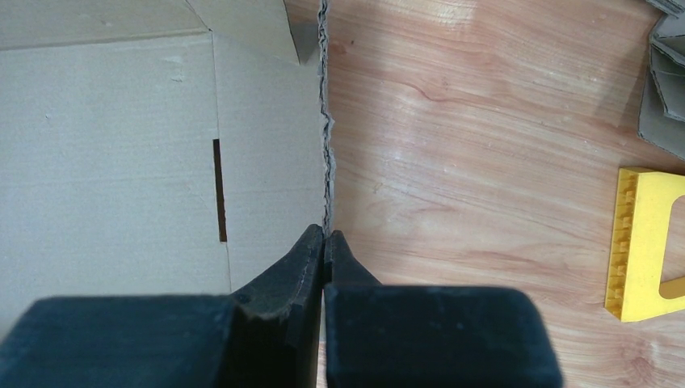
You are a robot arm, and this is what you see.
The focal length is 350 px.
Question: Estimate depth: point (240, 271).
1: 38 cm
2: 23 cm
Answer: 2

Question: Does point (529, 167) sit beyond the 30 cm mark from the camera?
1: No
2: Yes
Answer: 1

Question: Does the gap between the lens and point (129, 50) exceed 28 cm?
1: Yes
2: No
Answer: 2

